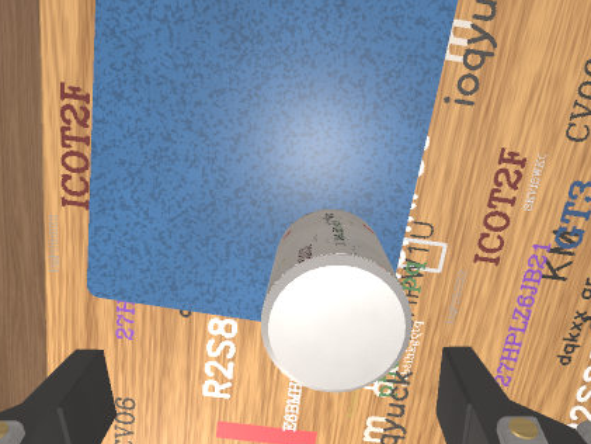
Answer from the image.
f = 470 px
Q: Is pixel <128, 208> nearer to the camera than the can at <334, 305>, or the other way round?
A: can at <334, 305>
Q: Tell me if pixel <350, 252> is farther away than pixel <259, 315>. True or false?
A: False
Q: Distance, the can at <334, 305> to pixel <259, 315>? Measure in cm. Roughly is fine. Digits only.
A: 13
Q: What's the range from the camera to pixel <487, 89>? Measure in cm. Roughly is fine. Digits only.
A: 30
Q: Estimate the distance that separates pixel <280, 176> and pixel <336, 127>. Measure in cm. Roughly is fine. Digits only.
A: 5
